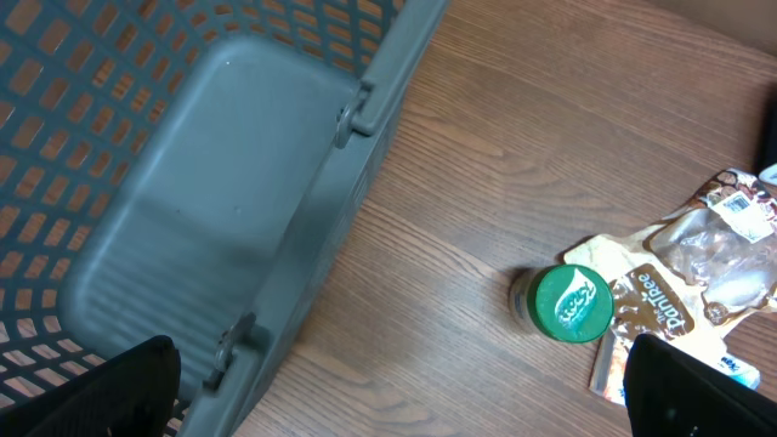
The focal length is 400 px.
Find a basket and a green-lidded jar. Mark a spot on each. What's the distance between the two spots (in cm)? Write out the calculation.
Basket: pixel (200, 111), depth ≈ 44.3 cm
Green-lidded jar: pixel (562, 304), depth ≈ 32.5 cm
Offset across the image ≈ 40.5 cm
Depth offset = 44.3 − 32.5 = 11.8 cm
Total distance = √(offset across the image² + depth offset²) = √(40.5² + 11.8²) = 42.2 cm
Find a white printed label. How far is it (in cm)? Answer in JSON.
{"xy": [741, 213], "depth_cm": 39.1}
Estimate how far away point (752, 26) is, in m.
0.44
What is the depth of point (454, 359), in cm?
40.1
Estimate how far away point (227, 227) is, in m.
0.42
